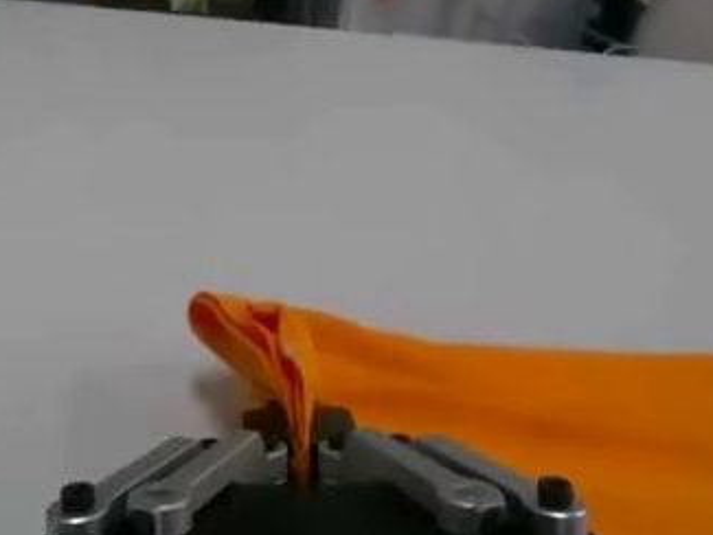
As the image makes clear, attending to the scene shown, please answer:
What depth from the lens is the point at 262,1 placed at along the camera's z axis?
1.728 metres

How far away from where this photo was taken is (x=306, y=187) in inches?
15.41

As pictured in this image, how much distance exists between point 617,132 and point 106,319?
1.280 ft

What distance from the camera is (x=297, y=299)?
0.313 metres

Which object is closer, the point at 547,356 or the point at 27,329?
the point at 27,329

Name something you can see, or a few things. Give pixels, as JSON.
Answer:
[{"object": "orange cloth", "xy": [295, 365]}]

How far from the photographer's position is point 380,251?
1.167ft

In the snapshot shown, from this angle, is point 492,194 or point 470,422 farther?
point 492,194

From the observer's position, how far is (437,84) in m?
0.545

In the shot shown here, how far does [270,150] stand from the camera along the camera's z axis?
41.9 centimetres

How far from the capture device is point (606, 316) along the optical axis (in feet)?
1.137

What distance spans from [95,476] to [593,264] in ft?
0.870

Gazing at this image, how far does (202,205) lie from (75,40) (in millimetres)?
232

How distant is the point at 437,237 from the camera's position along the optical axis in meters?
0.374

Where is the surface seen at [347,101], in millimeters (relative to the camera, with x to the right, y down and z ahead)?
(-7, -113, 493)

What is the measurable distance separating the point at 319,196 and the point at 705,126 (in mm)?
335

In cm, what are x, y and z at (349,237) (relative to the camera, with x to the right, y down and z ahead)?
(-0.4, -1.5, 36.0)

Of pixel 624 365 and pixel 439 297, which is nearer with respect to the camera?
pixel 624 365
